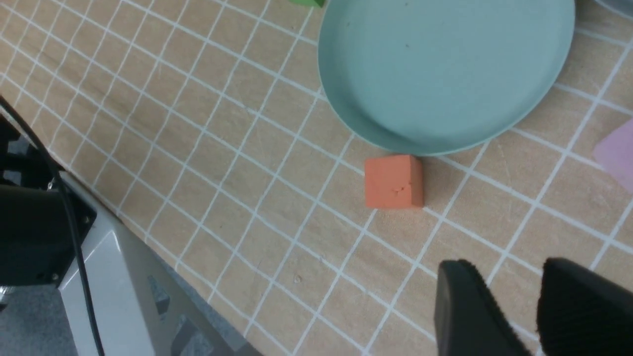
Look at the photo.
From this vantage point, how far off is the surface at (153, 328)?
Options: 77.8 cm | 49.8 cm
Answer: 49.8 cm
I want to know how far the surface at (38, 320) is from the surface at (78, 21).
Options: 137.6 cm | 66.8 cm
Answer: 137.6 cm
How far into the scene is the surface at (216, 152), counting from the camera?
Options: 69.2 cm | 111.5 cm | 42.9 cm
Answer: 42.9 cm
What depth would a depth sensor at the camera report for the surface at (15, 325)?
Options: 159.3 cm | 380.4 cm | 246.1 cm
Answer: 159.3 cm
Give me the depth of the surface at (36, 242).
Options: 44.2 cm | 385.6 cm | 187.3 cm | 91.0 cm
Answer: 44.2 cm
What is the depth value of the surface at (38, 320)?
Options: 85.6 cm | 153.9 cm | 276.8 cm
Answer: 153.9 cm
How far away from the viewer does the surface at (78, 21) sit?
Options: 25.9 cm | 54.3 cm | 12.3 cm
Answer: 54.3 cm
In this picture, how far from the camera is the surface at (514, 189)?
Options: 235.0 cm | 120.2 cm | 61.5 cm | 31.4 cm
Answer: 31.4 cm
